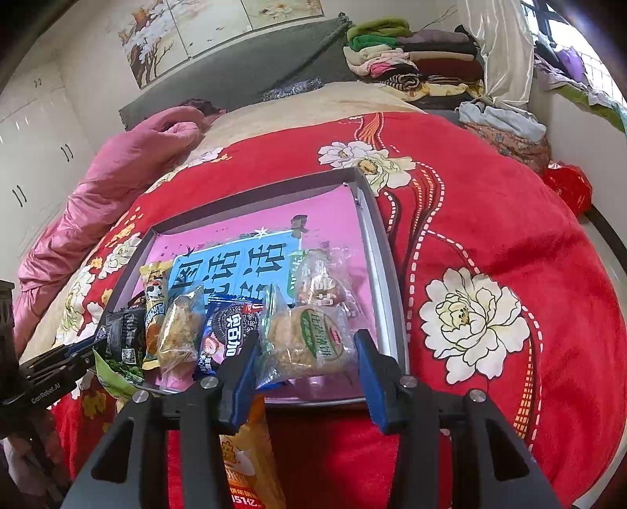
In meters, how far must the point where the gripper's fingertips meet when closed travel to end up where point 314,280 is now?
0.04

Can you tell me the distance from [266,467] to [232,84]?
7.025 feet

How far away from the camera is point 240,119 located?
982 mm

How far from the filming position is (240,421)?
0.06 meters

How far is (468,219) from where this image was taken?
0.18m

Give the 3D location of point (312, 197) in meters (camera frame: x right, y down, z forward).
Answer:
(0.002, -0.086, 0.262)

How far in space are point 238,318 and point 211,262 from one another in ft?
0.38

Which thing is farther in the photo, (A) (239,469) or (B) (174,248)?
(B) (174,248)

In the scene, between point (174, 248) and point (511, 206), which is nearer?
point (511, 206)

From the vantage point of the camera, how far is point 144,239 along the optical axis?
0.935 ft

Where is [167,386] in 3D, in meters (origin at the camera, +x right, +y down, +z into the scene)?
(-0.106, 0.083, 0.140)

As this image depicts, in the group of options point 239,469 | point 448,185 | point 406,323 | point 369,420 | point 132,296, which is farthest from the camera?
point 132,296

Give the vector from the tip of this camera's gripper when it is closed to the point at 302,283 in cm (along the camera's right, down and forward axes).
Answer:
(-0.6, -3.0, 1.7)

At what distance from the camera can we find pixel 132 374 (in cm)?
14.8

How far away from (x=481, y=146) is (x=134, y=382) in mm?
517

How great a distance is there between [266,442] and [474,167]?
33.1 centimetres

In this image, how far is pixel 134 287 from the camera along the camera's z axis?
25.5 cm

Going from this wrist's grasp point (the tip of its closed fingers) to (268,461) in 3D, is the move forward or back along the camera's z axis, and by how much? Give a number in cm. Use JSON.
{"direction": "back", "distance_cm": 4.1}

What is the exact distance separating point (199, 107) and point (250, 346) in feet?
6.36

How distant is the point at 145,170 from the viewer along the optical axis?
629mm

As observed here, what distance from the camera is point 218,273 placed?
9.02 inches

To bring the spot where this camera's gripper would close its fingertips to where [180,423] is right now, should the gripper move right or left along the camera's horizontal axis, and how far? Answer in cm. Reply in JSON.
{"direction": "left", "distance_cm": 3.9}

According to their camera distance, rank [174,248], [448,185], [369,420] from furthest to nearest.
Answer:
[174,248] → [448,185] → [369,420]

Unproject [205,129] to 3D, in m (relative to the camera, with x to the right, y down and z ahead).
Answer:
(-0.630, -0.862, 1.151)

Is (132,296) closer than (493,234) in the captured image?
No

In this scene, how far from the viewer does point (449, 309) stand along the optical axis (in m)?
0.15

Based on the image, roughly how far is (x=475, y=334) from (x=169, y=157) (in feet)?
3.27
